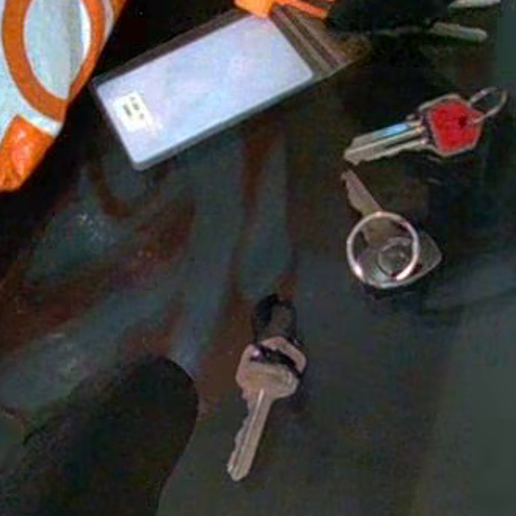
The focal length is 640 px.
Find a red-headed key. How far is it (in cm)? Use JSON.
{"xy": [444, 127], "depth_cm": 23.9}
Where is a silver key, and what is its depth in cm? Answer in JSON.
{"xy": [264, 381], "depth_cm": 21.5}
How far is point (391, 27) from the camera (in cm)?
24.6
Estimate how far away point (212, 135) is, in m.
0.260
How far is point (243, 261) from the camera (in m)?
0.236
